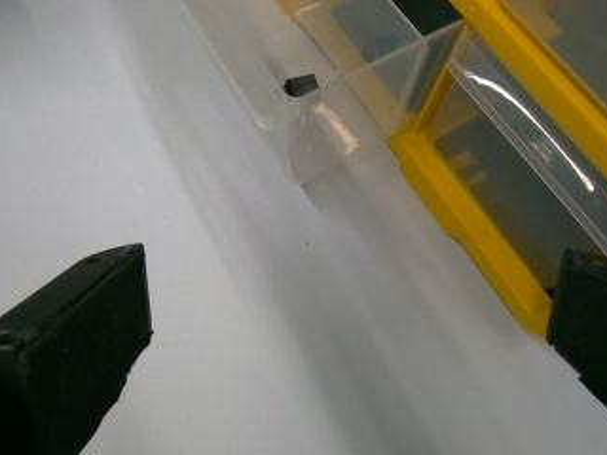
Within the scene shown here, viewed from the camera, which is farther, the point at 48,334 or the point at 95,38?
the point at 95,38

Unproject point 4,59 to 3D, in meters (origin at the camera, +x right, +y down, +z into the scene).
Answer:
(-0.208, -0.117, 0.287)

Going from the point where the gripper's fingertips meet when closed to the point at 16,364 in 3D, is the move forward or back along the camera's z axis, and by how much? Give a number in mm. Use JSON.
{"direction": "back", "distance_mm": 58}

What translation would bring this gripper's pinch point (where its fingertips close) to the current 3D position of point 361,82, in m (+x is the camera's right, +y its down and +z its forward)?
(0.015, -0.068, 0.061)

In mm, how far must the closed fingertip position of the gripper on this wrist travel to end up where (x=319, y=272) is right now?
130

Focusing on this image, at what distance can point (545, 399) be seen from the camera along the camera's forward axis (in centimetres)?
22.0

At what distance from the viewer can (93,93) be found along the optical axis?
279mm

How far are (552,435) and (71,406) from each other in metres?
0.24

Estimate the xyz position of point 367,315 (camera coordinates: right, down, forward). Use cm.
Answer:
(3.6, 5.0, 23.3)

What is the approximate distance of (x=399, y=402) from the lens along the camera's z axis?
21.7cm

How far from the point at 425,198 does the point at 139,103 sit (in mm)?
199

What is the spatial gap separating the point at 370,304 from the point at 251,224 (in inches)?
3.33

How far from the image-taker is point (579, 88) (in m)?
0.14

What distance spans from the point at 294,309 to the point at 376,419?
0.07m

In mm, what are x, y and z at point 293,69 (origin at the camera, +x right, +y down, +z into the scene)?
(-7, -112, 292)

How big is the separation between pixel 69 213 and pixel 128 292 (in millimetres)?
200

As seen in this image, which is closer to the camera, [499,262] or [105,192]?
[499,262]

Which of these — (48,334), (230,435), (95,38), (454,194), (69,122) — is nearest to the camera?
(48,334)

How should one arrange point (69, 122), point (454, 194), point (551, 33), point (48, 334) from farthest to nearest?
1. point (69, 122)
2. point (454, 194)
3. point (551, 33)
4. point (48, 334)

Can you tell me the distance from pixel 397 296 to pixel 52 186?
0.721ft

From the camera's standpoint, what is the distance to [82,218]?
0.25 metres

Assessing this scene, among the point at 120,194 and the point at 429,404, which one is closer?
the point at 429,404

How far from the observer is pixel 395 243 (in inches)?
9.80

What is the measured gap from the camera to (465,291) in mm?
240

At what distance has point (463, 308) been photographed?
236mm

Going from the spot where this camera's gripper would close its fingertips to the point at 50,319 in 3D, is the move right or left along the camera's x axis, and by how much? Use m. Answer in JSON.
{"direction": "left", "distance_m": 0.047}

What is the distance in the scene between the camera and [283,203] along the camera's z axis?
0.26 meters
